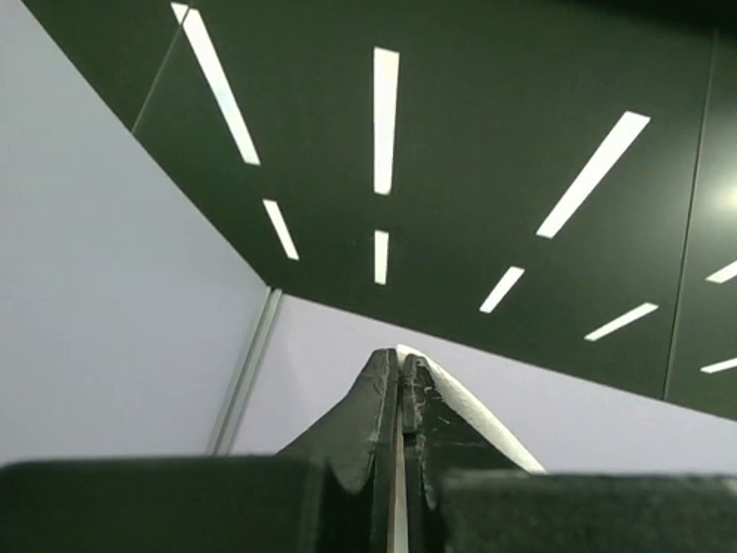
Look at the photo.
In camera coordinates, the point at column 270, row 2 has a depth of 1281 mm.
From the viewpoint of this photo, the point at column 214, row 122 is 1209 mm away.
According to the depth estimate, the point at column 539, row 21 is 1263 mm from the camera.
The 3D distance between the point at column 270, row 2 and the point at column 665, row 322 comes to 1064 mm.
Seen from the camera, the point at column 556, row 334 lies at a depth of 1097 mm.
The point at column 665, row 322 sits 1091 mm from the camera.
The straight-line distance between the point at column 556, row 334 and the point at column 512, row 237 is 208 mm.
